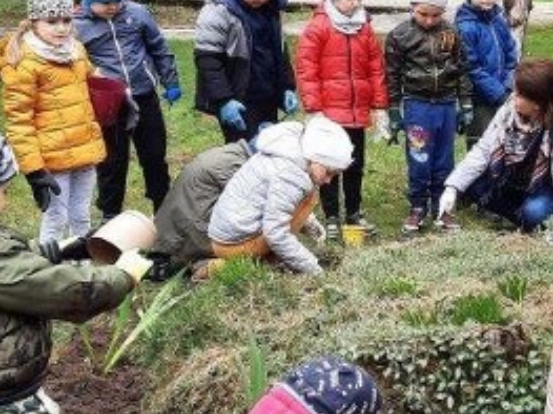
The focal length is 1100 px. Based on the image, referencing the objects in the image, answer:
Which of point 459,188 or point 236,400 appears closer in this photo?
point 236,400

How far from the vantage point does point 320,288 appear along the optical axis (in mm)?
4675

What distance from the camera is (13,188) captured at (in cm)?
796

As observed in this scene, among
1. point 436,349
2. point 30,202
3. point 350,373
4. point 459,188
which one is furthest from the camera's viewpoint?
point 30,202

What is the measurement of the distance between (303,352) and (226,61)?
9.15ft

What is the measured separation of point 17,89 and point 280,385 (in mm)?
3826

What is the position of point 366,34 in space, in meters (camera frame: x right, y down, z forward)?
(0.54, -1.04, 6.59)

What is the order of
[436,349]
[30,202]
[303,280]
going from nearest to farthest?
[436,349] < [303,280] < [30,202]

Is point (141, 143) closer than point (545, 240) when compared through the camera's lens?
No

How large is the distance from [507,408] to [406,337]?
0.46 meters

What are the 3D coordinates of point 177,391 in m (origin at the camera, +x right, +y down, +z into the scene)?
(-0.36, 0.68, 4.18)

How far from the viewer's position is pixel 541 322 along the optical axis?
3.85 meters

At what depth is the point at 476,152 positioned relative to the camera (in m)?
5.81

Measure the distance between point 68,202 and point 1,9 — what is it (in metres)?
11.4

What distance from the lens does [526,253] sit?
16.1 ft

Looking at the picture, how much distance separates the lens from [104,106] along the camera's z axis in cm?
628

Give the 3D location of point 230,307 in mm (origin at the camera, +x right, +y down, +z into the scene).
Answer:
(-186, 415, 4619)

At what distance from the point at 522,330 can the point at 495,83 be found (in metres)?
3.25

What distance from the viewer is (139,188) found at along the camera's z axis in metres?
8.06

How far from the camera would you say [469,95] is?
6.69m

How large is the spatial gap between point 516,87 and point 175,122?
5.00 metres

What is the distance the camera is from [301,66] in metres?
6.64
